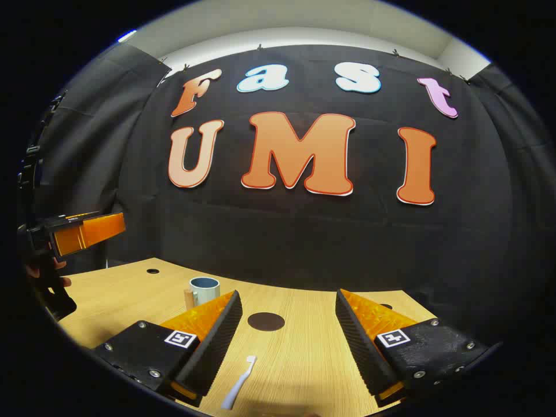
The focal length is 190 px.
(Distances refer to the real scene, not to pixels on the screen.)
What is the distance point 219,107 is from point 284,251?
0.703 metres

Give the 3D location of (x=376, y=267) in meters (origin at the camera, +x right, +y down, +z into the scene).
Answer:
(0.340, 0.232, 0.544)

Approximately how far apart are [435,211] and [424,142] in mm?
288

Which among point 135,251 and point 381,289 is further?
point 135,251

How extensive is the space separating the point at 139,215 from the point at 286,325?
81.7 centimetres

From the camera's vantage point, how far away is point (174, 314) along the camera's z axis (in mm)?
351

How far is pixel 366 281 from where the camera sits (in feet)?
1.822

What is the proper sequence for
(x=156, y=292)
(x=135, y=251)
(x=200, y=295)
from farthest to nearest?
(x=135, y=251), (x=156, y=292), (x=200, y=295)

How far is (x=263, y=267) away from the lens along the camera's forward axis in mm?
633

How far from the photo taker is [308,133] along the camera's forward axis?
55.9 cm

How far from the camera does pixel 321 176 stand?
1.841 feet

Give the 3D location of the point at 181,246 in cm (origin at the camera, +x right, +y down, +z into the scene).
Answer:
(-41.7, 18.1, 70.3)

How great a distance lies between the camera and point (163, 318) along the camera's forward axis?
0.318m

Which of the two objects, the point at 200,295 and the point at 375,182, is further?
the point at 375,182

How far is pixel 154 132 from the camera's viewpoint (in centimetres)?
71.4

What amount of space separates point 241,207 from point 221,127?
368 mm

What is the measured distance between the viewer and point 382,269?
1.769ft
